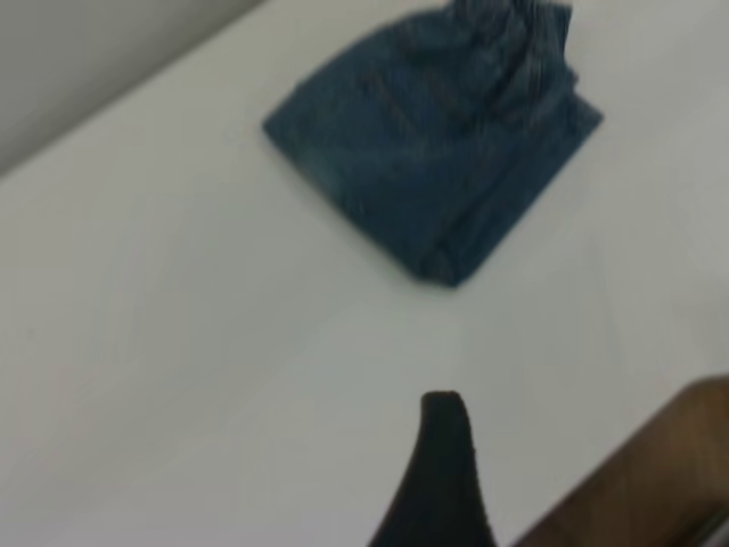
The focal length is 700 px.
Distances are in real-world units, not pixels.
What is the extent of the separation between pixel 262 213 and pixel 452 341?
0.601 ft

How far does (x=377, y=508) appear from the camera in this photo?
480 millimetres

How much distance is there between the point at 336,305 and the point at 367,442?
10.6 cm

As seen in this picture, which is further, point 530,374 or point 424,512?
point 530,374

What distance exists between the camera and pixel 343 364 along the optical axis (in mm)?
522

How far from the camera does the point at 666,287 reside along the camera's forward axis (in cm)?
52.7

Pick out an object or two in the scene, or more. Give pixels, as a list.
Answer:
- pants [433,148]

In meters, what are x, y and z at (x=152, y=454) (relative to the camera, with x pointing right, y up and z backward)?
(-0.159, -0.124, -0.506)

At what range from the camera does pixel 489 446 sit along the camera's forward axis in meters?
0.495

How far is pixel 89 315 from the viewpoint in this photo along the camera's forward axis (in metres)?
0.536

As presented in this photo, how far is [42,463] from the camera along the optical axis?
1.647 ft

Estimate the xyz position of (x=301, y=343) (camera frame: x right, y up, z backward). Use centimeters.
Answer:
(-5.4, -4.7, -52.8)

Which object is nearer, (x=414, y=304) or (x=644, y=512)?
(x=414, y=304)

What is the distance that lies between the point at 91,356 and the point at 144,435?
0.243ft

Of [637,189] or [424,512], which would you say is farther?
[637,189]

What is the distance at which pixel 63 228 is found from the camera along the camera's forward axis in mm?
564

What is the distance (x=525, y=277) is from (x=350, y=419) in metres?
0.172

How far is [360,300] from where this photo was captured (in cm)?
53.6
